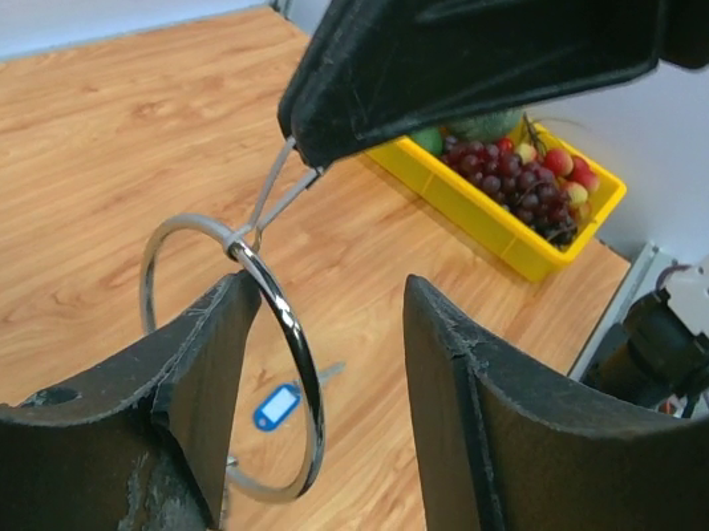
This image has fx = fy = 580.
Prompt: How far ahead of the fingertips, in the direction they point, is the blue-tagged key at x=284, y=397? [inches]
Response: 4.1 in

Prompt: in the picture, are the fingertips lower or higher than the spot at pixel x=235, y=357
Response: higher

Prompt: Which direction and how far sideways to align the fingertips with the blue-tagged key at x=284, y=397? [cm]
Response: 3.6 cm to the left

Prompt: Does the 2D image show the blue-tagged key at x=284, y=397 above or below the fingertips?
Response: below

